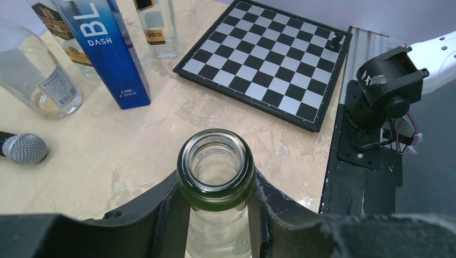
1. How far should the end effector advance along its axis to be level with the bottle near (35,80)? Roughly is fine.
Roughly 22 centimetres.
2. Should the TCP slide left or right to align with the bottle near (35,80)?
Should be left.
